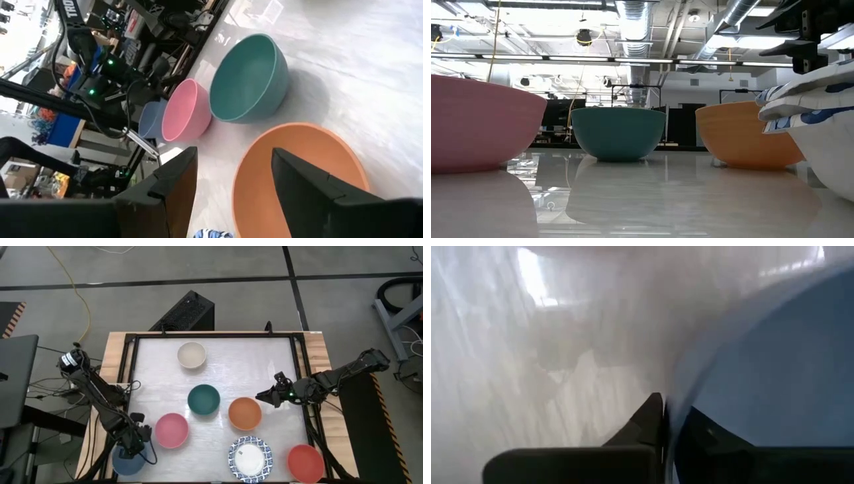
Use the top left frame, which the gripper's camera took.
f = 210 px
Prompt: Please tell me if, in the camera image, the end effector must shift up or down to be aimed at the orange bowl seen at (260, 198). Tell me briefly.
Response: Should be down.

Prompt: Which side of the fingers is the orange bowl seen at (260, 198) on, and how far over? Tell me briefly.
Response: Roughly 51 mm right.

Prompt: how far do the fingers have to go forward to get to the orange bowl seen at (260, 198)
Tell me briefly.
Response: Approximately 125 mm.

